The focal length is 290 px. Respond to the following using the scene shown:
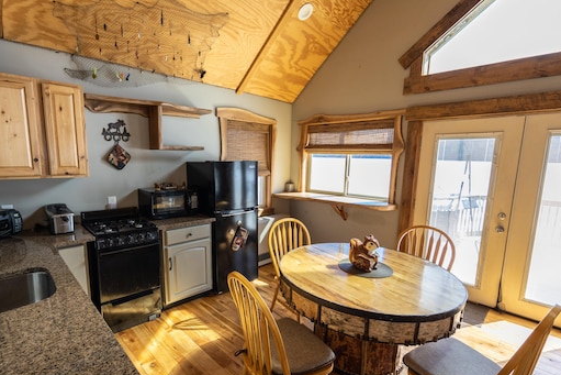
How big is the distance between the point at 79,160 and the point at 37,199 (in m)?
0.56

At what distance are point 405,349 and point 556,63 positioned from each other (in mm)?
2573

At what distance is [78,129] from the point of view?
2.27 meters

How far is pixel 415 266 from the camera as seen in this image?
210 centimetres

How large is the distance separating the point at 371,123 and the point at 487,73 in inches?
45.4

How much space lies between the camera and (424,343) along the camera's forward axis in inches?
58.4

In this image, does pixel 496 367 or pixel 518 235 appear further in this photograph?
pixel 518 235

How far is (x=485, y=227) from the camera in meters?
2.96

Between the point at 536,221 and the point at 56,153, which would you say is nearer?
the point at 56,153

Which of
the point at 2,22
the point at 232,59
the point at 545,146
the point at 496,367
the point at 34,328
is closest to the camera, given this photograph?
the point at 34,328

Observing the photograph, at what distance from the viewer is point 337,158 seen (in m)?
4.16

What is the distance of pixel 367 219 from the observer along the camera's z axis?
3713 mm

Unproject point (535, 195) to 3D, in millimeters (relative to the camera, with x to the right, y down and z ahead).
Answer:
(2210, 74, 2693)

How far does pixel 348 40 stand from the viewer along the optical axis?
148 inches

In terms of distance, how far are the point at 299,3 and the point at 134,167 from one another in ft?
7.67

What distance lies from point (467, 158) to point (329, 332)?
224 cm

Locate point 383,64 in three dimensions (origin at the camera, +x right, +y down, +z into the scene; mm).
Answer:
(1167, -1403, 3484)

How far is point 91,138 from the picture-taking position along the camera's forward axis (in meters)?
2.66

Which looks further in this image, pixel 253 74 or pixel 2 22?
pixel 253 74

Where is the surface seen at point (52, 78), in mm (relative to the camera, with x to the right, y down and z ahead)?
(-1971, -934, 2407)

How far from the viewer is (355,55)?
12.2ft

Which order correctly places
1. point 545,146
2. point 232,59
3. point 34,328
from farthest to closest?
1. point 232,59
2. point 545,146
3. point 34,328

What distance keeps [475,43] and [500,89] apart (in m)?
0.54
